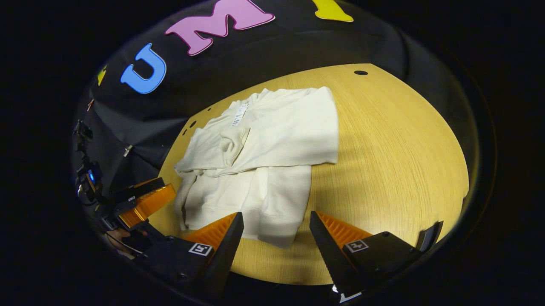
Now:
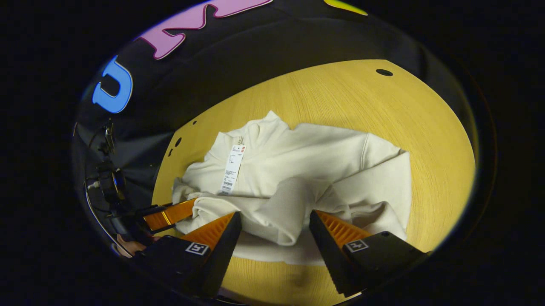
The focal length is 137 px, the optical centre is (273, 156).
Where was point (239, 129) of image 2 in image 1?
[245, 99]
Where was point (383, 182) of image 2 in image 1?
[315, 101]
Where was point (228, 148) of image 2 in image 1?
[238, 107]
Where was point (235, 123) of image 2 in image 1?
[244, 97]
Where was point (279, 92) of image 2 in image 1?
[274, 80]
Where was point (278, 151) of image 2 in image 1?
[266, 102]
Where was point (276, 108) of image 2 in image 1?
[270, 87]
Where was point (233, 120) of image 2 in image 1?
[242, 96]
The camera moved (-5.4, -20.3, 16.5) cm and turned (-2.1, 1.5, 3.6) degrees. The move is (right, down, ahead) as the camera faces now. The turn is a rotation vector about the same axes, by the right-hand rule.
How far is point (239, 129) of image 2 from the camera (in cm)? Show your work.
Match in image 1: (245, 99)
Lens distortion: too large to triangulate
Depth ≈ 33.7 cm
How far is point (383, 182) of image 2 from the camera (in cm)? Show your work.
Match in image 1: (315, 101)
Lens distortion: too large to triangulate
Depth ≈ 12.7 cm
